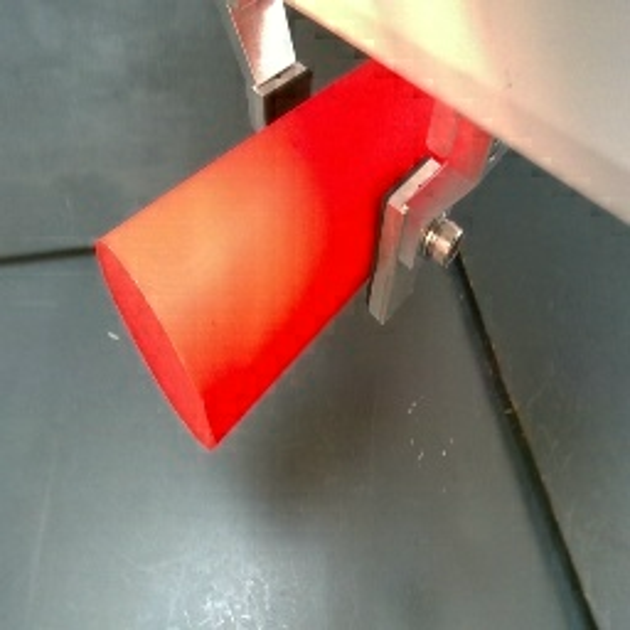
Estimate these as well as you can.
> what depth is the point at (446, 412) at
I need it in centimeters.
about 21.7 centimeters
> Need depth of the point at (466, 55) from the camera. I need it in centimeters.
about 6.5 centimeters
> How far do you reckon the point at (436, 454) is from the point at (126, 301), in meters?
about 0.167 meters
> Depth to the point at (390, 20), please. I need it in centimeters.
about 7.2 centimeters
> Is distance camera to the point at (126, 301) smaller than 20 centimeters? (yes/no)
yes
